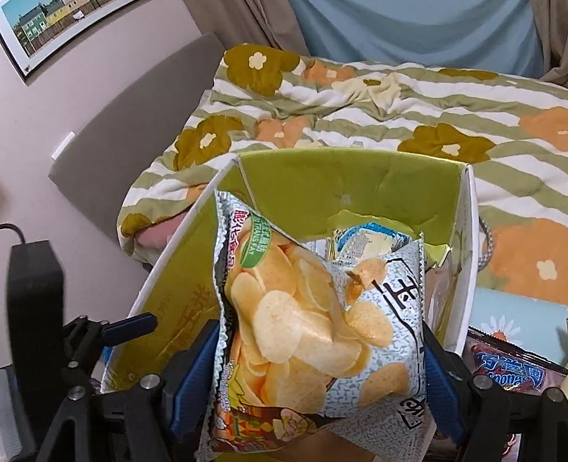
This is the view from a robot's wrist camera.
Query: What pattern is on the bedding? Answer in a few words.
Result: Wavy stripes and large flowers
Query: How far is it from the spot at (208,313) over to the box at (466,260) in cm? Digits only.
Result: 25.5
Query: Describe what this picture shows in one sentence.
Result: A robotic gripper holds a crinkled snack bag printed with potato chips over an open box, with a patterned bed behind it.
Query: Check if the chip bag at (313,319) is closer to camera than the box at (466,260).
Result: Yes.
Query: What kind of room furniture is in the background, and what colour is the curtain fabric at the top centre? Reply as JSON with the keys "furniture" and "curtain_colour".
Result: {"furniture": "bed", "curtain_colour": "blue"}
